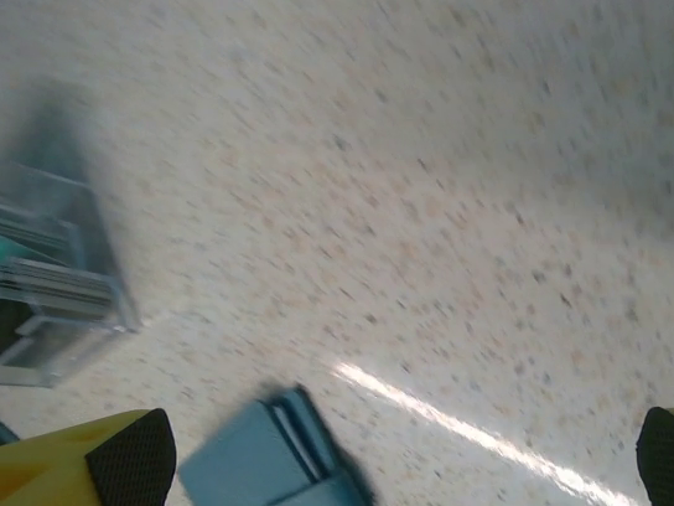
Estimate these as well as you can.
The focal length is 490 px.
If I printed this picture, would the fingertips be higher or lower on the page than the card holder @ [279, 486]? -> Higher
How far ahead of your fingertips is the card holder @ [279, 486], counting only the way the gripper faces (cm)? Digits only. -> 7.6
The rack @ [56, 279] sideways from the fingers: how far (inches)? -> left: 7.0
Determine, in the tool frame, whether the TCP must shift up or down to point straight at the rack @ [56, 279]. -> down
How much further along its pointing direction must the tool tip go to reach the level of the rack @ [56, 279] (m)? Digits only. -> 0.146
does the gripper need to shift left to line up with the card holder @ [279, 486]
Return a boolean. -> True
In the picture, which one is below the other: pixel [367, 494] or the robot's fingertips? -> Pixel [367, 494]
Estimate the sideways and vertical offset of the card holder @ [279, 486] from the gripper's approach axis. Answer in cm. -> left: 5.4, down: 11.3
